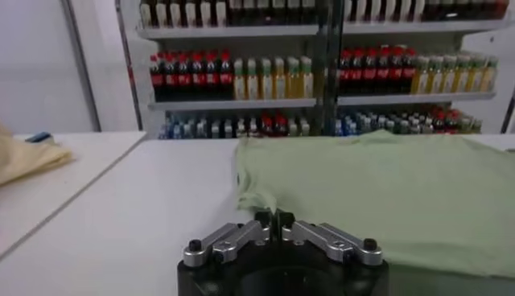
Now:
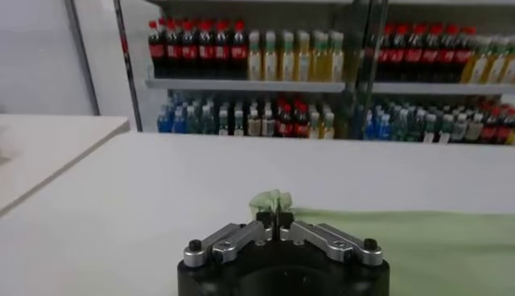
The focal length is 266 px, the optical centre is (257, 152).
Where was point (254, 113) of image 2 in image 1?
[241, 127]
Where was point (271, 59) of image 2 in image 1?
[253, 82]
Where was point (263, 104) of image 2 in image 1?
[249, 120]
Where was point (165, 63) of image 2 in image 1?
[164, 89]
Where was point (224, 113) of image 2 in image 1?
[216, 128]
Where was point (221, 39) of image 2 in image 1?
[211, 67]
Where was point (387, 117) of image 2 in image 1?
[354, 125]
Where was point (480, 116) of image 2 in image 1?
[430, 120]
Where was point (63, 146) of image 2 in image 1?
[109, 150]
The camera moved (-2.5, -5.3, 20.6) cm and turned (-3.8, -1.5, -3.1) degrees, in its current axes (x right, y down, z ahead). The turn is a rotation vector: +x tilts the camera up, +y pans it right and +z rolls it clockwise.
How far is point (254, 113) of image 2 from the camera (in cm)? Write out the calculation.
Match in image 1: (241, 127)
Lens distortion: small
Without the rotation = (241, 127) rotated by (3.8, 1.5, 3.1) degrees = (250, 108)
Disparity in y = 108 - 113 = -5 px, too small to triangulate
Estimated depth ≈ 124.5 cm
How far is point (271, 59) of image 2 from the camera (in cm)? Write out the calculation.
Match in image 1: (253, 82)
Lens distortion: small
Without the rotation = (253, 82) rotated by (3.8, 1.5, 3.1) degrees = (264, 63)
Disparity in x = 264 - 271 = -7 px, too small to triangulate
Estimated depth ≈ 114.4 cm
